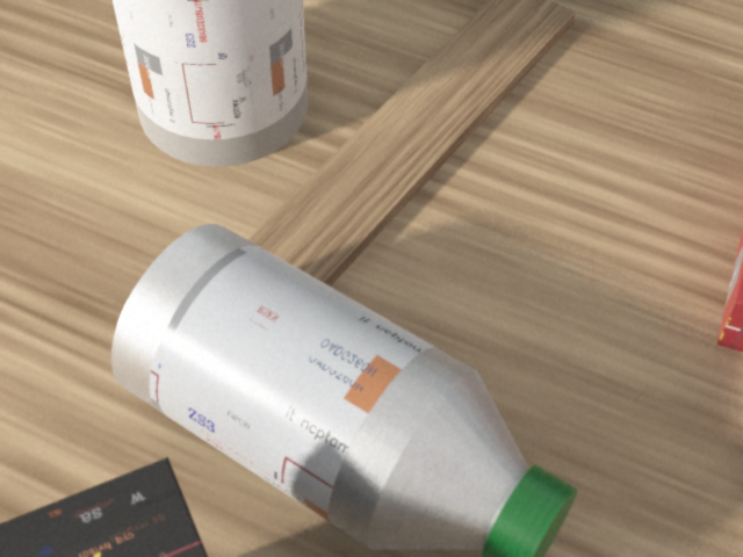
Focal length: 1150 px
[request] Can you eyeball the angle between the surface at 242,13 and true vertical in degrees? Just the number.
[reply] 0
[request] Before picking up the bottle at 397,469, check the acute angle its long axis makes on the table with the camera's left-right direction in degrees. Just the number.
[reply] 35
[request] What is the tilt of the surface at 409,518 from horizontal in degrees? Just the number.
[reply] 68
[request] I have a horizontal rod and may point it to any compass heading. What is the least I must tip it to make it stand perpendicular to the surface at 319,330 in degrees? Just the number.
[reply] 83
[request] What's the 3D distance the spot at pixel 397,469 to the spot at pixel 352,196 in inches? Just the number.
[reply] 5.5
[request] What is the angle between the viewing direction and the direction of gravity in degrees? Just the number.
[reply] 36
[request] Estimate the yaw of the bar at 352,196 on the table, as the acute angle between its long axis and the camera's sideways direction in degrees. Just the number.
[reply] 54
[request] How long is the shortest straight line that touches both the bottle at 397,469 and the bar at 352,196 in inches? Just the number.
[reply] 0.7
